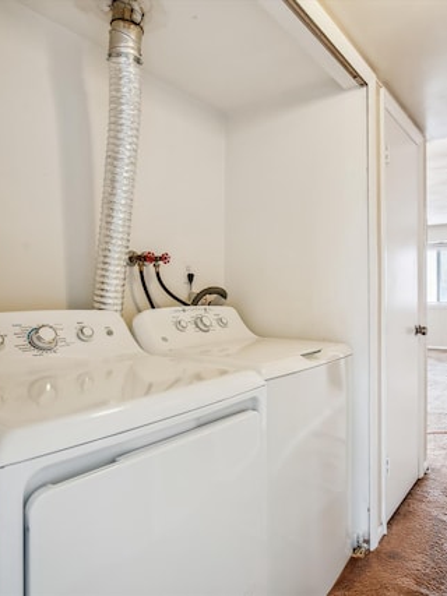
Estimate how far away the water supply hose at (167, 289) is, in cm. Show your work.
Endpoints: (153, 262), (190, 306)
True size ~ 25.5 cm
Apparent size = sqrt((190 - 153)**2 + (306 - 262)**2) = 57 px
Focal length ~ 410 px
Distance from the camera = focal length * true size / apparent size = 410 * 25.5 / 57 = 183.4 cm
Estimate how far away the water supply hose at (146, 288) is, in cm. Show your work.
Endpoints: (140, 263), (151, 309)
True size ~ 19.9 cm
Apparent size = sqrt((151 - 140)**2 + (309 - 263)**2) = 47 px
Distance from the camera = focal length * true size / apparent size = 410 * 19.9 / 47 = 173.6 cm
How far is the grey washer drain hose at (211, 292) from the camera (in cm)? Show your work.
Endpoints: (191, 300), (227, 294)
True size ~ 17.5 cm
Apparent size = sqrt((227 - 191)**2 + (300 - 294)**2) = 36 px
Distance from the camera = focal length * true size / apparent size = 410 * 17.5 / 36 = 199.3 cm
